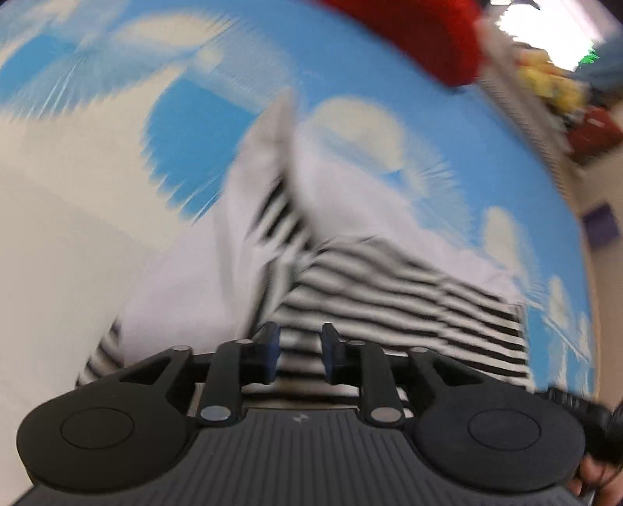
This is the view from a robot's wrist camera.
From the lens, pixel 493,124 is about 63.9 centimeters away.
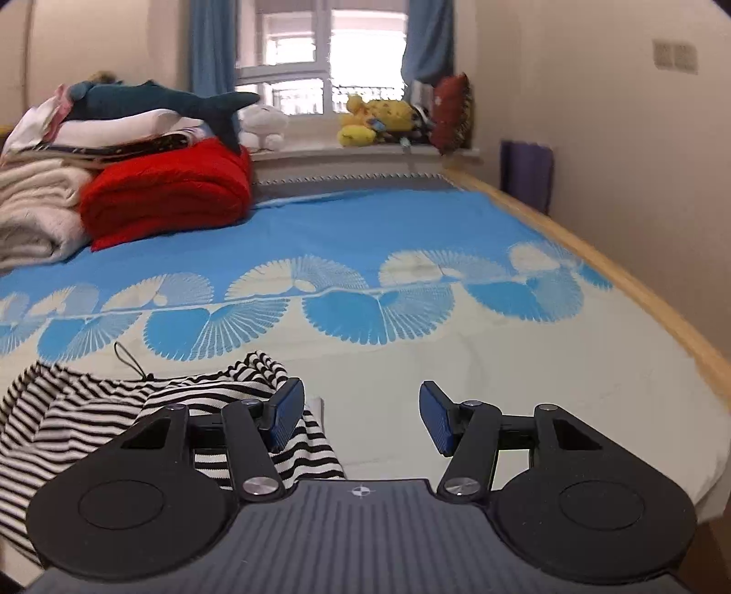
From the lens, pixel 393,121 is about 139.1 centimeters away.
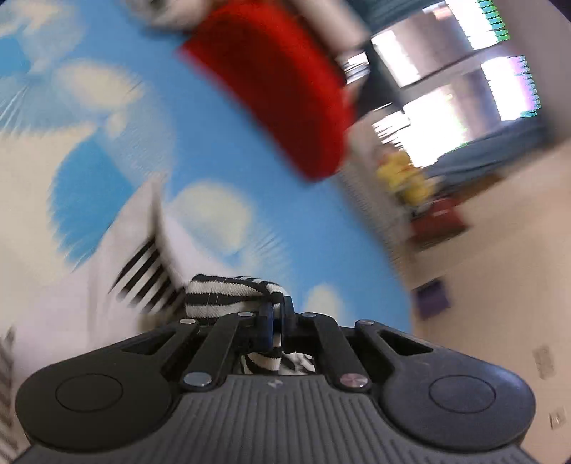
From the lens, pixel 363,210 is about 122.4 centimeters away.
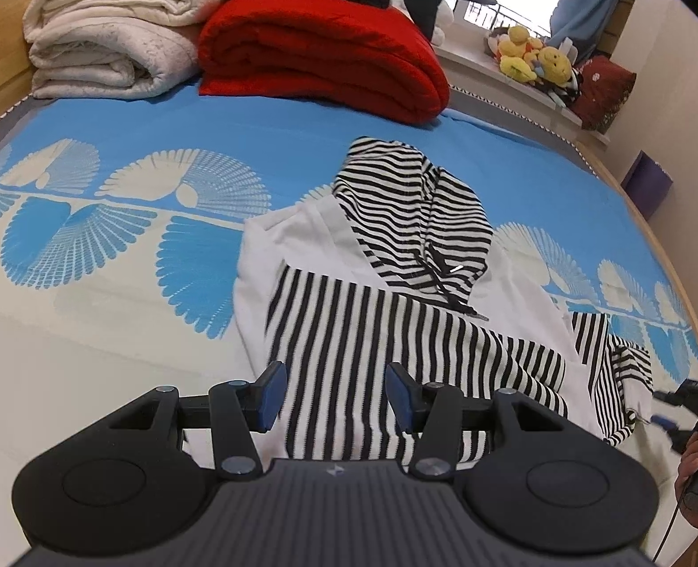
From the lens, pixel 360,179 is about 47.4 centimeters away.
